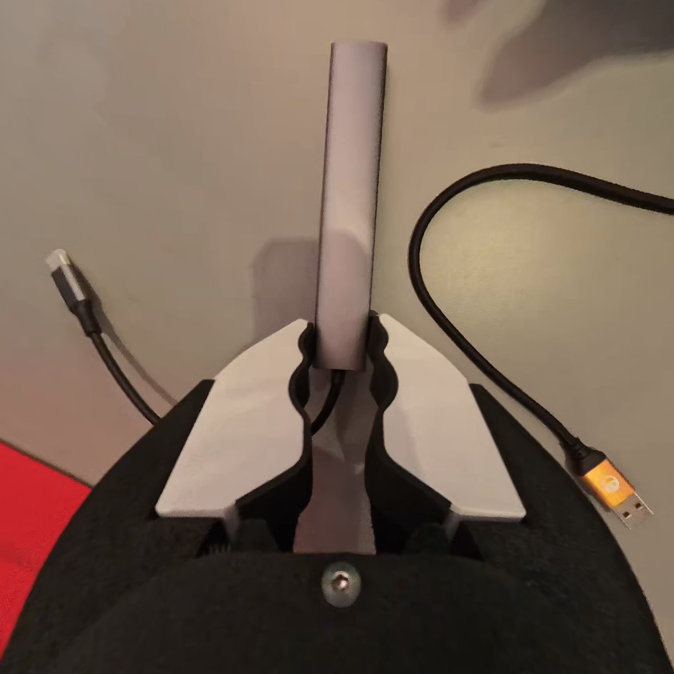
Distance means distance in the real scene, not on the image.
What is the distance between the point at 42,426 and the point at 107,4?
0.206m

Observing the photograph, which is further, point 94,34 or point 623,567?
point 94,34

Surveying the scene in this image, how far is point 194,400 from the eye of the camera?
0.087m

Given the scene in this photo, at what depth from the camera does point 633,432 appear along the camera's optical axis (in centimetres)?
14.3

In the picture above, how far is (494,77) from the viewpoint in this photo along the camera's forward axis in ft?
0.424

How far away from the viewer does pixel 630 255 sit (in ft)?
0.433

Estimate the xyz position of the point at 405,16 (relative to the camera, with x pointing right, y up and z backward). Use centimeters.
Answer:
(2.6, 12.0, -13.1)

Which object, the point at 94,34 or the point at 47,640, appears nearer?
the point at 47,640

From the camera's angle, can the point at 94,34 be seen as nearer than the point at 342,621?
No

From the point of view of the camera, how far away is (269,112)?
5.70 inches

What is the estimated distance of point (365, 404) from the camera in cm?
16.1

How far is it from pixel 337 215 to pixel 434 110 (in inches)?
2.25

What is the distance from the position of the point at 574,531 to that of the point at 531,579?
1.3cm

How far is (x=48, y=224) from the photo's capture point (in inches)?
6.71

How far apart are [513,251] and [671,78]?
0.248 ft

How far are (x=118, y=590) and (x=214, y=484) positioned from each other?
0.020 m

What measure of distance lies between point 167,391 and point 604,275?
0.206 meters

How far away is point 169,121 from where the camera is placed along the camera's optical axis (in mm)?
152

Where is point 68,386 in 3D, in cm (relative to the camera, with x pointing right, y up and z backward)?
(-14.4, -2.7, -18.6)

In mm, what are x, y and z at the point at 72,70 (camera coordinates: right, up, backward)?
(-115, 116, -155)

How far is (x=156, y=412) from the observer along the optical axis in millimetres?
180
